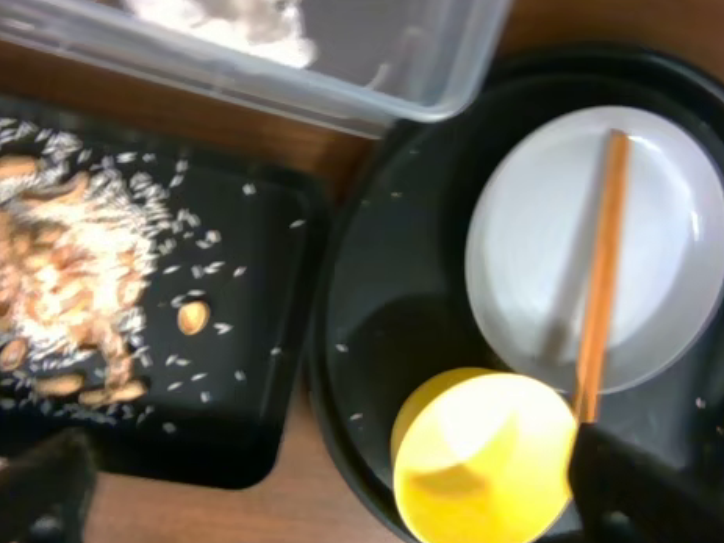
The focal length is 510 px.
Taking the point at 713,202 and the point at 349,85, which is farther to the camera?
the point at 713,202

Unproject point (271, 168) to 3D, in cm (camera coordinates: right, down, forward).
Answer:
(-5.3, -6.0, 29.3)

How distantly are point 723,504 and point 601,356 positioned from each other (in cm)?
29.7

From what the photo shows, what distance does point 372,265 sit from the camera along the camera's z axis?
1.069 ft

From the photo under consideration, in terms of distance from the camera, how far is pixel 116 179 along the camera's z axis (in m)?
0.29

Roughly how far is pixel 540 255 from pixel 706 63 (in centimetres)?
17.6

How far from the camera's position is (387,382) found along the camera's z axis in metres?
0.34

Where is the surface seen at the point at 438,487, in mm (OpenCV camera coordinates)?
(52, 148, 350)

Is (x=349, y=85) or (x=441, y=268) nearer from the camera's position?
(x=349, y=85)

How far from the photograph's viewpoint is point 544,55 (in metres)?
0.32

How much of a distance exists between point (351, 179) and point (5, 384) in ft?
0.79

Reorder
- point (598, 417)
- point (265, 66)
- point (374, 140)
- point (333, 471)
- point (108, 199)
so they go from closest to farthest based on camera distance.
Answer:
point (265, 66), point (108, 199), point (374, 140), point (333, 471), point (598, 417)

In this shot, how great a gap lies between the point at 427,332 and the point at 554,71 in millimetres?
185

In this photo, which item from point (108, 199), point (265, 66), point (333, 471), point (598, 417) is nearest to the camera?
point (265, 66)

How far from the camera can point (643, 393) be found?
0.38 meters

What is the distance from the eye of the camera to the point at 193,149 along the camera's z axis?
0.29m

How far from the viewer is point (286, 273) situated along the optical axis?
31.6cm

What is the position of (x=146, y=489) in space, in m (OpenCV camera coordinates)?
(-0.140, 0.141, 0.320)

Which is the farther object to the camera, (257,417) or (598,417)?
(598,417)

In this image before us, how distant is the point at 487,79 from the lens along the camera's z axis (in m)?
0.31

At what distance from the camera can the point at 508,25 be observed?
12.81 inches

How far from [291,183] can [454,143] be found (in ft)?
0.35

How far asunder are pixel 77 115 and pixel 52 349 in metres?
0.14
